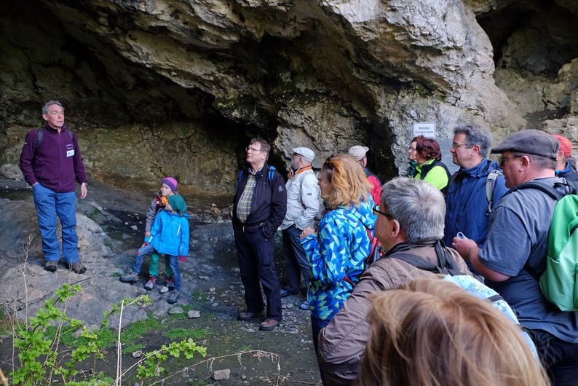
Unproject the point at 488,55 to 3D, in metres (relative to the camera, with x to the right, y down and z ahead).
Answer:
(3.19, -2.20, 7.13)

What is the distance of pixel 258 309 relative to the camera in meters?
4.98

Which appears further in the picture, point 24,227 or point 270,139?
point 270,139

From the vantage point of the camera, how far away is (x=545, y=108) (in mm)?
7359

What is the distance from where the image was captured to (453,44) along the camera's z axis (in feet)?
21.5

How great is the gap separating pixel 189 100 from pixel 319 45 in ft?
13.3

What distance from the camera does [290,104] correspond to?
27.5 ft

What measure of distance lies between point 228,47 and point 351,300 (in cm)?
715

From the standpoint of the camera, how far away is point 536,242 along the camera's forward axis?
1.98 metres

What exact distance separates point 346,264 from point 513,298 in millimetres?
836

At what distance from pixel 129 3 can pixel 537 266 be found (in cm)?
688

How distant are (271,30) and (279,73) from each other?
1.10m

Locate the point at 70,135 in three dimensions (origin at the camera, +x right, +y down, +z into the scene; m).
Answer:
(-2.60, -0.68, 5.29)

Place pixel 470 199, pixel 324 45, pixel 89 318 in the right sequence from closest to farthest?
pixel 470 199, pixel 89 318, pixel 324 45

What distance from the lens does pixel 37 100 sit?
10781 millimetres

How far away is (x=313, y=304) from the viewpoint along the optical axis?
264 cm

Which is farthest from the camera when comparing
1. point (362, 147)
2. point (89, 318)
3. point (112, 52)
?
point (112, 52)

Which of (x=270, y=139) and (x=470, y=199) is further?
(x=270, y=139)

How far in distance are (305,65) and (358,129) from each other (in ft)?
4.96

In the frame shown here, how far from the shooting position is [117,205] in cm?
862

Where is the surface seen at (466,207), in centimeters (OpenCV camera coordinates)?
(127, 11, 319)

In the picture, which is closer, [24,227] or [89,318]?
[89,318]

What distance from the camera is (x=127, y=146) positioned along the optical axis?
11.2 meters
